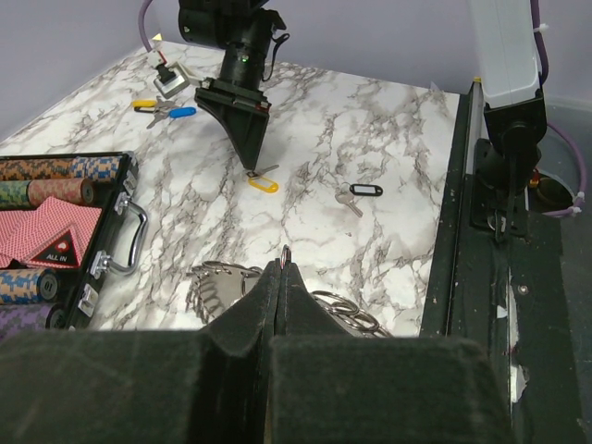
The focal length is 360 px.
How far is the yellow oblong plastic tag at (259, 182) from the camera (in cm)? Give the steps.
True size ≈ 4.8 cm
Endpoints: (249, 178), (278, 190)
Apparent size = √((278 − 249)² + (190 − 178)²) = 31 px
Depth = focal length × true size ÷ apparent size = 360 × 4.8 ÷ 31 = 55.7 cm
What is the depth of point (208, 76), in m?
0.74
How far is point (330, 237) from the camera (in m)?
0.47
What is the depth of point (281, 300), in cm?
10.2
